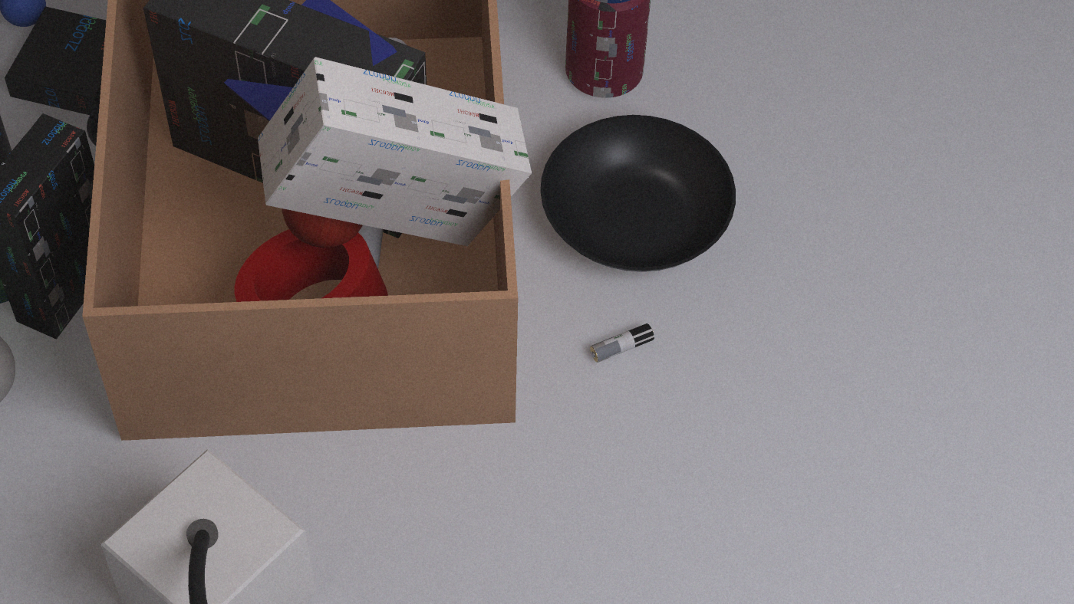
Could you estimate how far the spot at pixel (608,24) is from the camera? 1.58 metres.
So how far is the box at pixel (390,153) from the battery at pixel (622,343)? 0.27 metres.
Please compute the straight-line distance between the bowl at pixel (637,192) and the spot at pixel (51,336). 0.49 metres.
For this image, determine the depth of the box at pixel (390,153). 1.35 metres.
How far does the battery at pixel (622,343) lie from the point of view of this shot? 1.51 metres.
What's the length of the vector from the spot at pixel (278,308) to the spot at pixel (491,164)? 0.19 metres.
